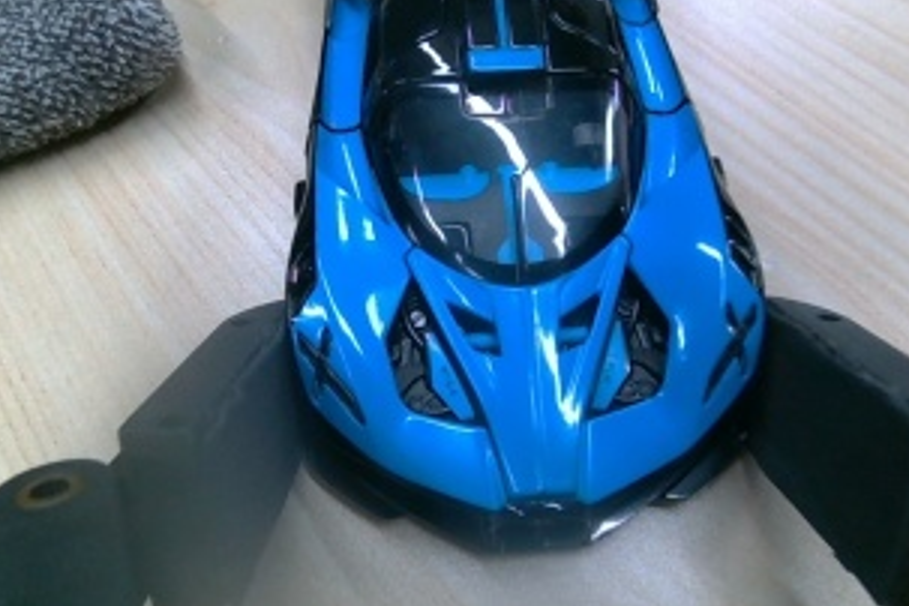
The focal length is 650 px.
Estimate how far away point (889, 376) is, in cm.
6.7
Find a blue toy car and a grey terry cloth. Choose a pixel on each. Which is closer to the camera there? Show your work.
Blue toy car: pixel (526, 292), depth ≈ 9.0 cm
Grey terry cloth: pixel (1, 40), depth ≈ 12.3 cm
Compare the depths: 9.0 < 12.3
Answer: blue toy car
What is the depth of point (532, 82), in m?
0.088
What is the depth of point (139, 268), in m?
0.121
